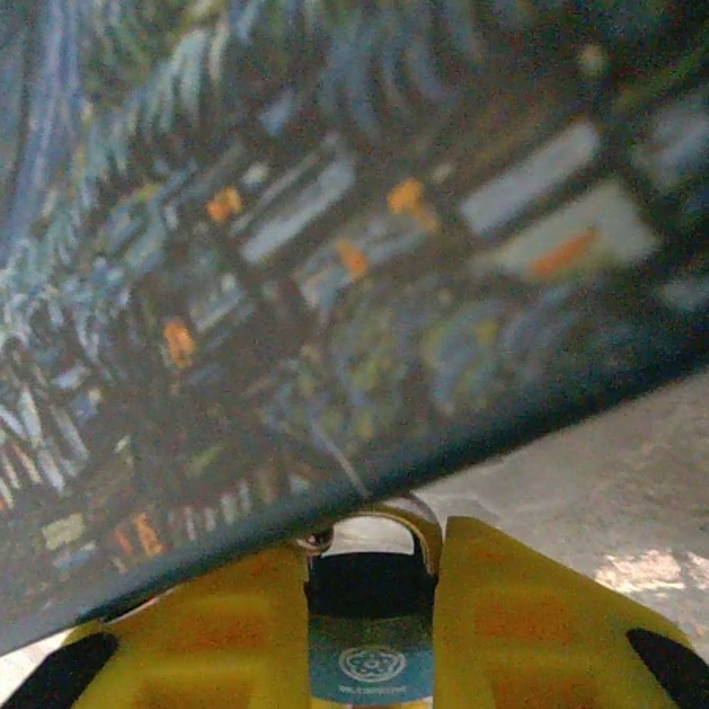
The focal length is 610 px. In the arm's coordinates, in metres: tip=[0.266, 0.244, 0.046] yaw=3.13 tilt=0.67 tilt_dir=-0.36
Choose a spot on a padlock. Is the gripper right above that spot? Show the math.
Padlock: pixel (372, 667)
Spot straight below the gripper: (464, 486)
Offset right in the picture ≈ 0.008 m (measured in the arm's xy plane; from this camera angle, the point appears left of the landing spot)
Offset up in the picture ≈ -0.006 m
Picture right, in the arm's axes = (cos(yaw), sin(yaw)) = (cos(3.13), sin(3.13)) = (-1.000, 0.012)
Picture up, in the arm's axes = (-sin(yaw), cos(yaw)) = (-0.012, -1.000)
Move = offset right × picture right + offset up × picture up = 0.008 × (-1.000, 0.012) + (-0.006) × (-0.012, -1.000) = (-0.008, 0.006) m
New position = tip + move = (0.266, 0.244) + (-0.008, 0.006) = (0.258, 0.250) m
Distance to move = √((-0.008)² + 0.006²) = 0.010 m
Lined up (within 0.02 m)? 0.010 < 0.02, so yes
